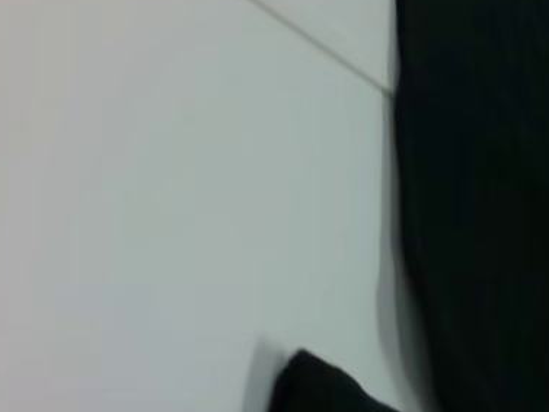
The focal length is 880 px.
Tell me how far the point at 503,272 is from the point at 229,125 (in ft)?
0.418

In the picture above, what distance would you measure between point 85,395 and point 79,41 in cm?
11.6

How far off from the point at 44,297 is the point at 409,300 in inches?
5.32

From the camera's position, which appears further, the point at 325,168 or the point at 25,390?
the point at 325,168

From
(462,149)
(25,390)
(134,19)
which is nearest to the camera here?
(25,390)

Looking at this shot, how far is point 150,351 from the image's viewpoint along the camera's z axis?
0.217 meters

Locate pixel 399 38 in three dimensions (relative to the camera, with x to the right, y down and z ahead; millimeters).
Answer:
(56, -75, 405)

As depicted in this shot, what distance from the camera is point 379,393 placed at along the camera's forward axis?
0.859ft

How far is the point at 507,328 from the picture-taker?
0.324m

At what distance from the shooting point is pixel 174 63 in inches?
11.45

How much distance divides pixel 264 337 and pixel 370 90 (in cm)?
15.0

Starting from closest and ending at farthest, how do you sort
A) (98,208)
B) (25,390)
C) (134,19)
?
(25,390) < (98,208) < (134,19)

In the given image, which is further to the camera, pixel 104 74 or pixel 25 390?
pixel 104 74

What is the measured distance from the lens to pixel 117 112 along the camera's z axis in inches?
10.26

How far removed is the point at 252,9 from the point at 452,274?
124mm

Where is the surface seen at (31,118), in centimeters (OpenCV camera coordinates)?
(-6.4, -2.3, 23.8)

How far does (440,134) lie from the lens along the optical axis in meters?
0.375

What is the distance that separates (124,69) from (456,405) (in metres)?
0.147

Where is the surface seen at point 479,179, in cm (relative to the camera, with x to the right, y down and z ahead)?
(8.6, -1.1, 37.4)

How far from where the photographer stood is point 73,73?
10.17 inches

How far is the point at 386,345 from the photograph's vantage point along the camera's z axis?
276mm

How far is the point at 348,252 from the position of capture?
0.291 metres

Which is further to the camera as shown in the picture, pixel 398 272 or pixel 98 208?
pixel 398 272
